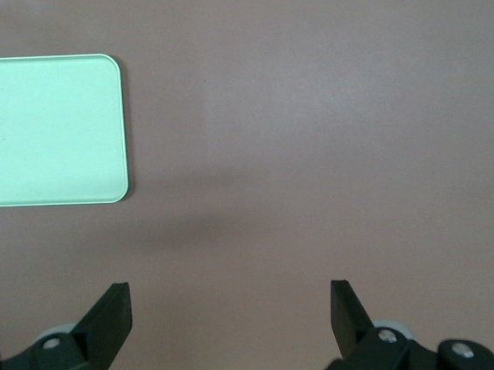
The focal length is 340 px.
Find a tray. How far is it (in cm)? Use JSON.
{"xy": [47, 123], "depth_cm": 61.0}
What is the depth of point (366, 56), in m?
0.600
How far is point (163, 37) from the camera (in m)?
0.599
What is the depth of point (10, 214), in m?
0.632
